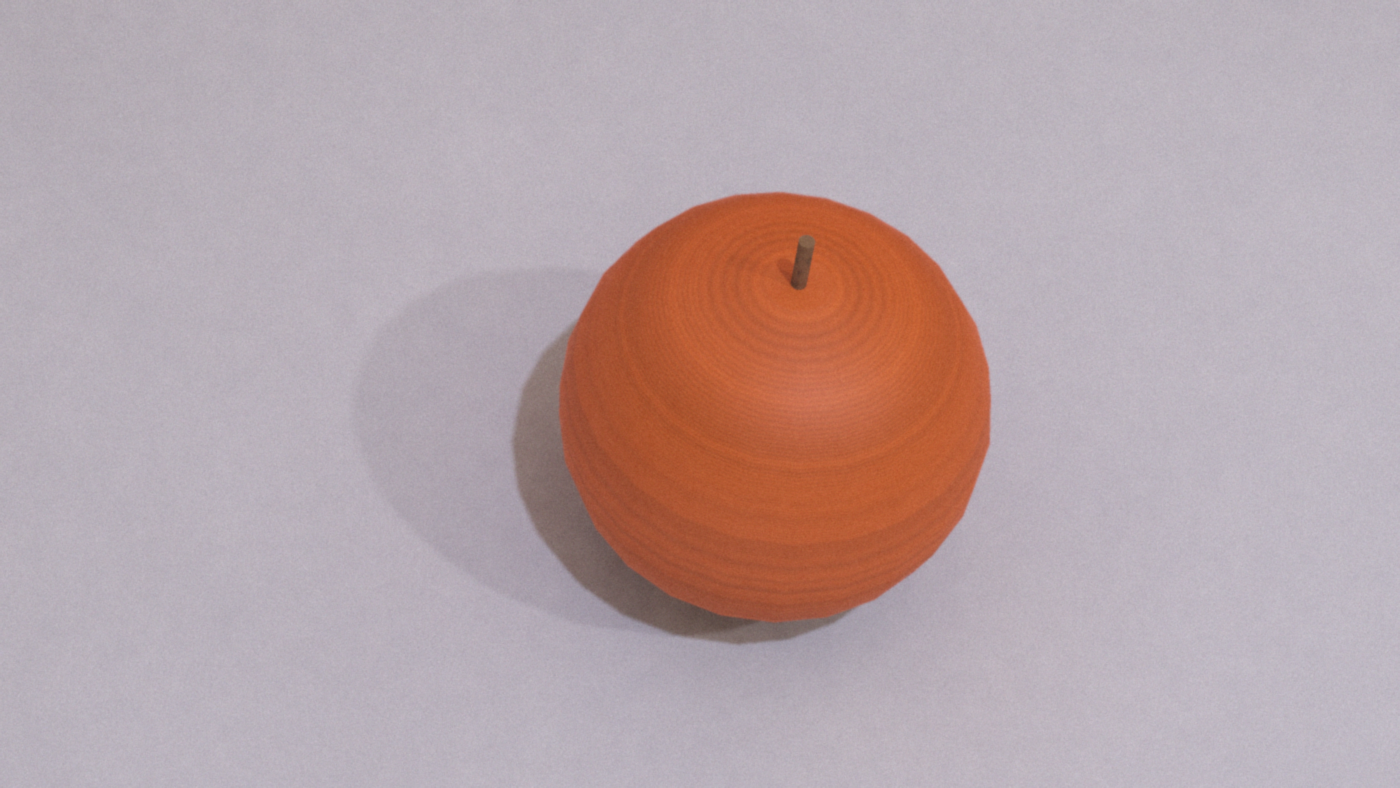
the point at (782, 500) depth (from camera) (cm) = 26.7
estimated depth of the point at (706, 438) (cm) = 26.6
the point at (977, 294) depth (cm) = 36.0
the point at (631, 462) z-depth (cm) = 27.3
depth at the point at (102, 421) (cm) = 32.7
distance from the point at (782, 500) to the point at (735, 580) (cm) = 1.8
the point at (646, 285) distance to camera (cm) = 27.8
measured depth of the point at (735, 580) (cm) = 27.7
